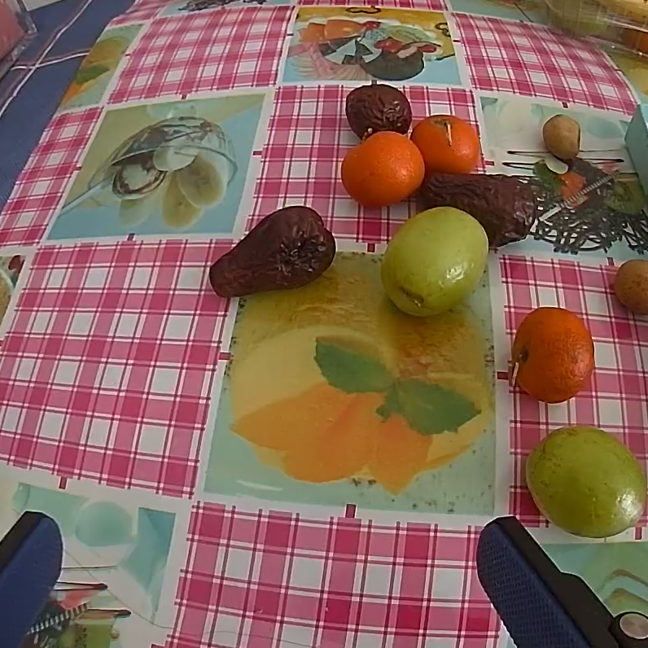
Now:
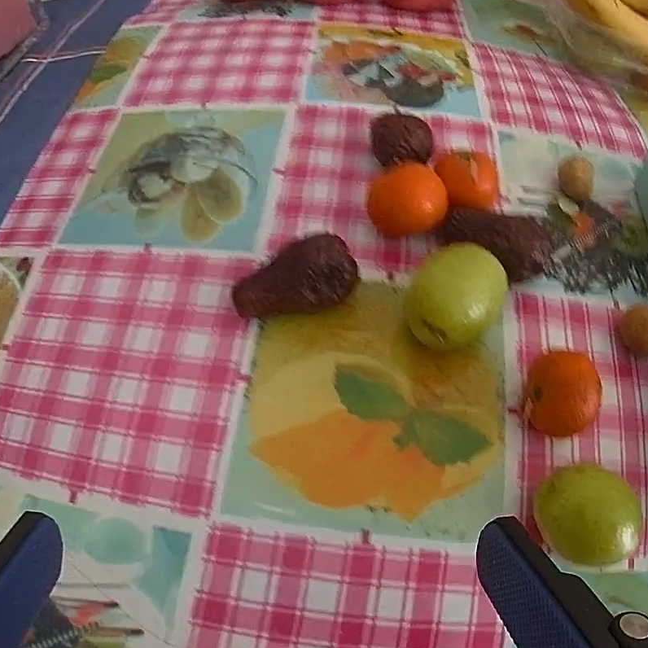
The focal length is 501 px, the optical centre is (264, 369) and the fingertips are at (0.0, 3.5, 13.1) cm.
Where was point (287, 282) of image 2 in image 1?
[261, 258]
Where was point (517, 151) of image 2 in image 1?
[500, 115]
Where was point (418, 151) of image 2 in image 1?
[394, 121]
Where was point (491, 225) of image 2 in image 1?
[469, 188]
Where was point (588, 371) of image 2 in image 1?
[578, 329]
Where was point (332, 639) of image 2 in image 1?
[318, 617]
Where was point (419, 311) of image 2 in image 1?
[395, 278]
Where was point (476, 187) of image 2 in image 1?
[454, 151]
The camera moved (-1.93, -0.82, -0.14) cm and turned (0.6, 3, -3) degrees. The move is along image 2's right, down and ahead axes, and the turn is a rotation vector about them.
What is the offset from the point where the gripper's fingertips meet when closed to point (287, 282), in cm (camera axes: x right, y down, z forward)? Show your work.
In image 1: (261, 258)
Lens distortion: small
With the camera's turn undone = (261, 258) rotated by (-0.6, -3, 3) degrees = (240, 263)
Disparity in x = 240 − 287 = -47 px
Pixels from centre = 240 − 264 = -24 px
Depth = (focal length × move right − pixels from centre × move ahead) ÷ disparity = (501 × (-1.93) − (-24) × (-0.14)) ÷ (-47) = (-966.93 − 3.36) ÷ (-47) = -970.29 ÷ (-47) = 20.6 cm
Right of the camera = (x − centre x) × depth ÷ focal length = (287 − 264) × 20.6 ÷ 501 = 0.9 cm
Down from the camera = (y − centre y) × depth ÷ focal length = (282 − 369) × 20.6 ÷ 501 = -3.6 cm
Offset = (right, down, depth) − fingertips = (0.9, -3.6, 20.6) − (0.0, 3.5, 13.1) = (0.9, -7.1, 7.5) cm
Between the fingers? no
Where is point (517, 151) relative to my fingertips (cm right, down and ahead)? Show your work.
In image 1: (500, 115)
Lens distortion: large, but it has little effect on this depth
With the camera's turn undone = (500, 115) rotated by (-0.6, -3, 3) degrees = (480, 139)
Disparity in x = 480 − 517 = -37 px
Pixels from centre = 480 − 264 = 216 px
Depth = (focal length × move right − pixels from centre × move ahead) ÷ disparity = (501 × (-1.93) − 216 × (-0.14)) ÷ (-37) = (-966.93 − (-30.24)) ÷ (-37) = -936.69 ÷ (-37) = 25.3 cm
Right of the camera ≈ 15.2 cm
Down from the camera ≈ -13.1 cm
Offset = (right, down, depth) − fingertips = (15.2, -13.1, 25.3) − (0.0, 3.5, 13.1) = (15.2, -16.6, 12.2) cm
Between the fingers? no
